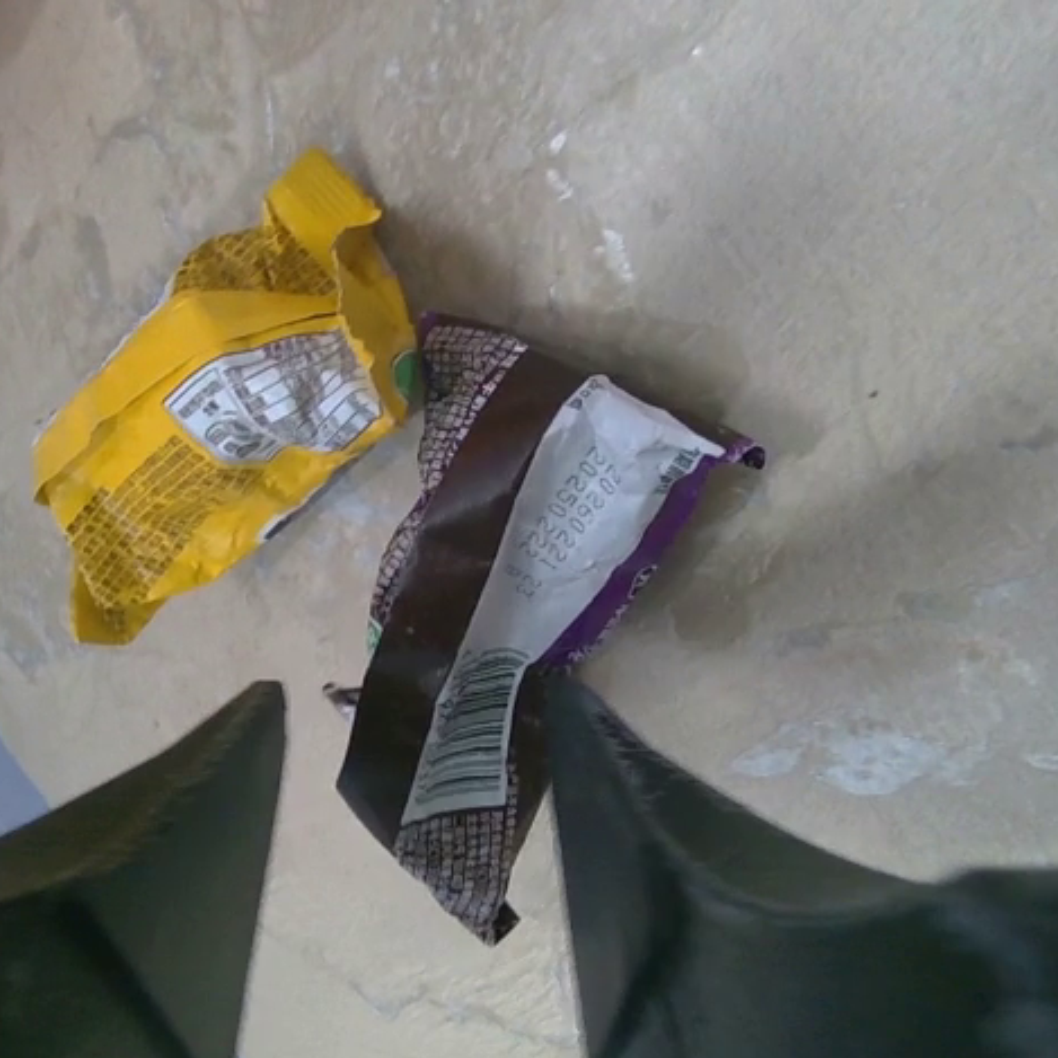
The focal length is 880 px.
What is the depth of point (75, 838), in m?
0.08
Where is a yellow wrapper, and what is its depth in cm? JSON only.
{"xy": [269, 366], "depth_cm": 13.8}
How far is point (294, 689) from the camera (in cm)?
22.1
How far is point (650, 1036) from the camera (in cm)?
7.3
